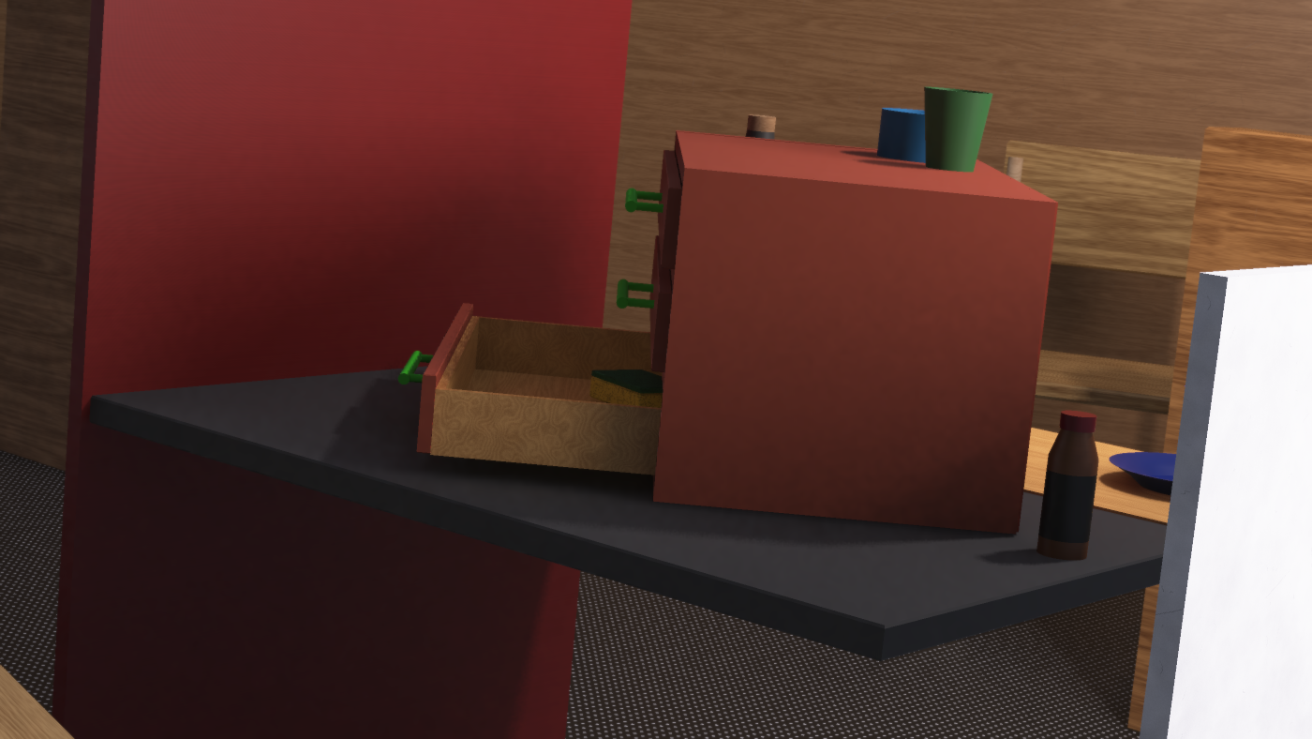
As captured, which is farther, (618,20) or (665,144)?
(665,144)

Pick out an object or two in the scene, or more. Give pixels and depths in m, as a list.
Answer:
- sponge [627,387]: 2.388 m

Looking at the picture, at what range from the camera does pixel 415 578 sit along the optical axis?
272.8cm

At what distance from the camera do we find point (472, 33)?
8.685 ft

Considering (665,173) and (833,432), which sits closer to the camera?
(833,432)

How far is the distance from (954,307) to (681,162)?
295 mm

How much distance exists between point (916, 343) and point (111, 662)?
90.2 cm

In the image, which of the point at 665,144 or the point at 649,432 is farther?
the point at 665,144

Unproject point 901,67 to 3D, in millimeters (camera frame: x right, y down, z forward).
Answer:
(515, -635, 5048)

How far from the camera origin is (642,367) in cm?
255.3

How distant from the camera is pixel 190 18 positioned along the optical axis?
234.5cm

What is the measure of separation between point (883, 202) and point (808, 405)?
0.611ft

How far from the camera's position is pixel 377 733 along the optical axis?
2.724 m

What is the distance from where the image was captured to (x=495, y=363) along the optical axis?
255.2cm

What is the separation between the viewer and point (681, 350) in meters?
2.061

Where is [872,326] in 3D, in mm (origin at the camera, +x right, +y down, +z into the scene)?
(185, -37, 2059)

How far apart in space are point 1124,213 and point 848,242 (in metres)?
2.567

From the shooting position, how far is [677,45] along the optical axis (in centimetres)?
515.6
